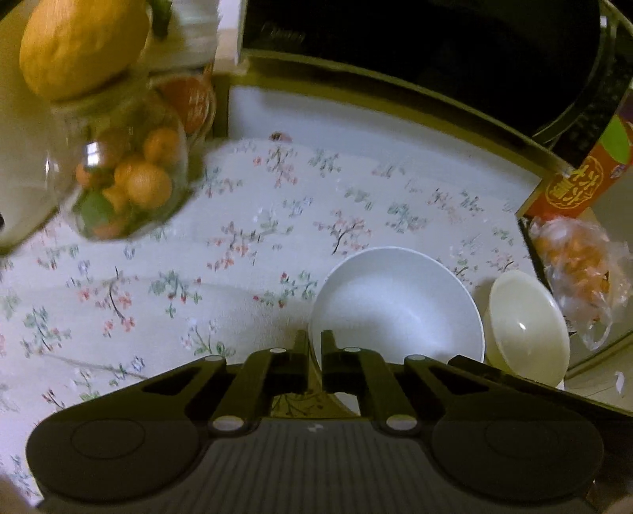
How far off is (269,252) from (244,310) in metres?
0.055

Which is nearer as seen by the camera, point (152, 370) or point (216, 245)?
point (152, 370)

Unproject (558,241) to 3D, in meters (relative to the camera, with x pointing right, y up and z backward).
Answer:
(0.495, 0.054, -0.440)

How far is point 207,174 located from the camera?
0.266 m

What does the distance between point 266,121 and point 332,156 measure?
9.2cm

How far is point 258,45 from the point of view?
20.5cm

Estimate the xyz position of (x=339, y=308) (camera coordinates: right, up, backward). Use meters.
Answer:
(0.017, -0.026, -0.190)

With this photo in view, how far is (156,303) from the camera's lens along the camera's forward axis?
190mm

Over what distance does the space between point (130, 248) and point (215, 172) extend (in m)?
0.115

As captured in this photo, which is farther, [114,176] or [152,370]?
[114,176]

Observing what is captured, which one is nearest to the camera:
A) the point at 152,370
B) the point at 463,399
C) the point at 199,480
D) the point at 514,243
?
the point at 199,480

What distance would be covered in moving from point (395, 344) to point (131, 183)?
0.233m

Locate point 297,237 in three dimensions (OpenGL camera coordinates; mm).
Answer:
(-14, 27, -251)

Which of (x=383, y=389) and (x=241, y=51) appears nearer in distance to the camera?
(x=383, y=389)

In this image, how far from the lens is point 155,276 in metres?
0.199

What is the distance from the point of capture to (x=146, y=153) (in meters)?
0.199

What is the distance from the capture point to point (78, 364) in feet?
0.491

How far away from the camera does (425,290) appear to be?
193 mm

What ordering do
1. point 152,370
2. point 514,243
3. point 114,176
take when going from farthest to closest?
point 514,243, point 114,176, point 152,370

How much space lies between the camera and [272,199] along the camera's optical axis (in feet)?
0.884

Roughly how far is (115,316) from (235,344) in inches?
3.64

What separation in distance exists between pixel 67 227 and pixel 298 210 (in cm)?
22.4

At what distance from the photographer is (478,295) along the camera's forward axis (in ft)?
0.855
